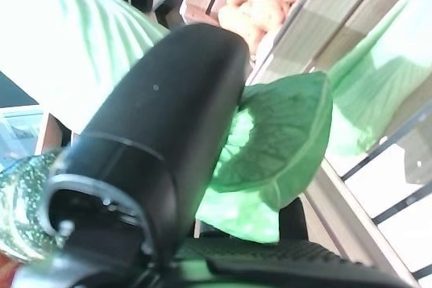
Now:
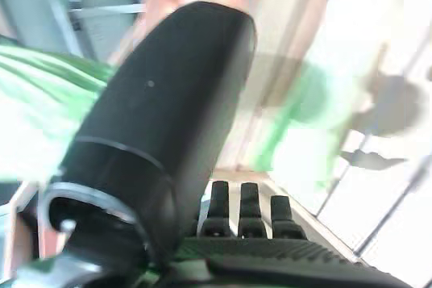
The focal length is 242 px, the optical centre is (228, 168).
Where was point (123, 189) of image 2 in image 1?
on the gripper
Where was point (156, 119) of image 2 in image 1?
on the gripper
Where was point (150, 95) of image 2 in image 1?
on the gripper
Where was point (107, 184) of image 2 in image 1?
on the gripper
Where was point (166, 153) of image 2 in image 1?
on the gripper
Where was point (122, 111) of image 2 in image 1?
on the gripper
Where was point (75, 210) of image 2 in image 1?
on the gripper
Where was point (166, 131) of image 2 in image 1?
on the gripper
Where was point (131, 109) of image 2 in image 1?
on the gripper
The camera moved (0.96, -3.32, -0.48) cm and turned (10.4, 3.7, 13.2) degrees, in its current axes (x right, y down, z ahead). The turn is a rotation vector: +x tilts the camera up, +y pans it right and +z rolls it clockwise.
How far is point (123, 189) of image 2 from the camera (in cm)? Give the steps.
Match in image 1: it moves with the camera, so can't triangulate
Depth ~ 5.1 cm
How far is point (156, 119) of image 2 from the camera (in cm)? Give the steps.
Match in image 1: it moves with the camera, so can't triangulate
Depth ~ 6.0 cm
